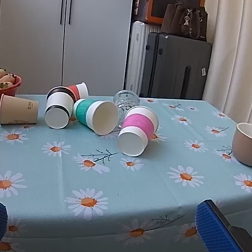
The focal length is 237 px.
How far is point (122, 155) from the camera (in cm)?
44.8
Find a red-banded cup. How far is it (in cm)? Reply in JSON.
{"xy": [77, 91], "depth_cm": 59.1}
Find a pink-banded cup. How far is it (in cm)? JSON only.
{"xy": [137, 130], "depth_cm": 42.7}
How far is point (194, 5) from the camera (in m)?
1.394
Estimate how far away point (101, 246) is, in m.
0.331
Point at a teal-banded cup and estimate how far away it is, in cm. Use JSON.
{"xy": [95, 114], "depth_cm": 48.2}
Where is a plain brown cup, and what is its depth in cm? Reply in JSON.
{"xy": [19, 109], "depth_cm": 49.4}
